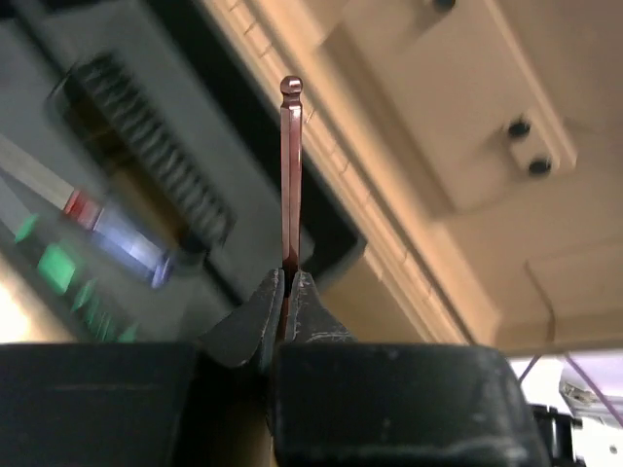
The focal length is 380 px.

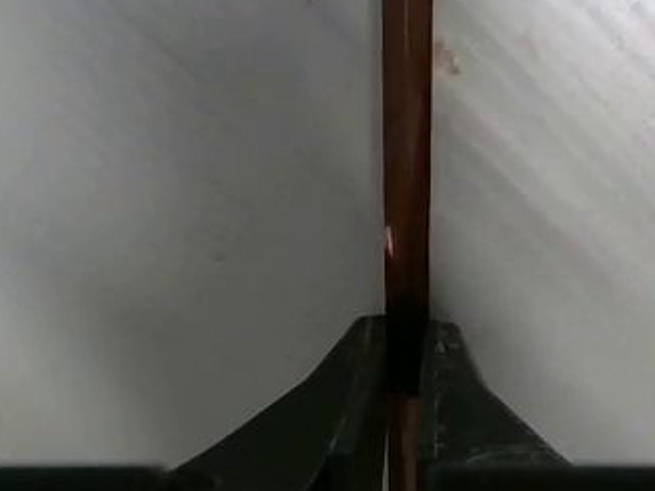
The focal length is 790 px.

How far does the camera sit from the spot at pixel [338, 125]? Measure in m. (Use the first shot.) 0.294
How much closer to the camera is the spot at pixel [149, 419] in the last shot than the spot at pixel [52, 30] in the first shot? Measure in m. 0.071
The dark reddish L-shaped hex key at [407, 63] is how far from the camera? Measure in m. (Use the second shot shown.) 0.128
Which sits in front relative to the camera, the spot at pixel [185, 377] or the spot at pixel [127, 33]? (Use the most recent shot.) spot at pixel [127, 33]
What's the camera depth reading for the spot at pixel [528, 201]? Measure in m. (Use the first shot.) 0.279
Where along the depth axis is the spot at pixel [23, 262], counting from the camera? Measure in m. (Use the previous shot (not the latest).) 0.196
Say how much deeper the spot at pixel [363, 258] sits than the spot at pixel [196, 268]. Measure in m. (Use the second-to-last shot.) 0.060
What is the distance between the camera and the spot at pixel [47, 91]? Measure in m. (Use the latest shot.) 0.141
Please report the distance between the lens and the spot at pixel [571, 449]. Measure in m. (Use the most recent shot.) 0.155
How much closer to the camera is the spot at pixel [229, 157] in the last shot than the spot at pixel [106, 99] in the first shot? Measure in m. 0.070
